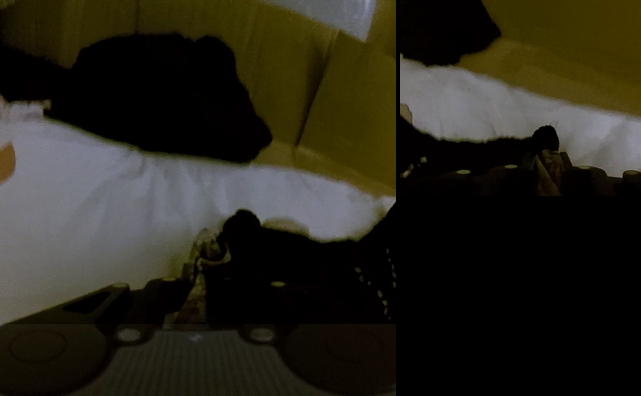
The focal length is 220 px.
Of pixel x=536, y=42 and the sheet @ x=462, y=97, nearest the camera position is the sheet @ x=462, y=97.
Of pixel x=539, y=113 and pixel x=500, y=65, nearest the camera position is pixel x=539, y=113.
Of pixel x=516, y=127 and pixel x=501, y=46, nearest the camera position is pixel x=516, y=127.
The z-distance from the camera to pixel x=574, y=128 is 0.188 m.
